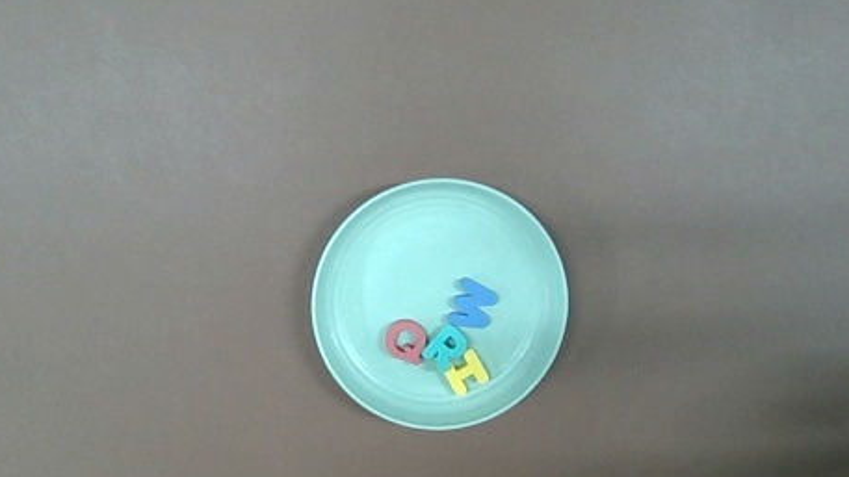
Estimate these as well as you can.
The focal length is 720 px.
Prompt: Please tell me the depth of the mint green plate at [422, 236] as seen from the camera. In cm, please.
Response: 57.1 cm

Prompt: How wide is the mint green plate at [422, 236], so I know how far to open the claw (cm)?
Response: 20.1 cm

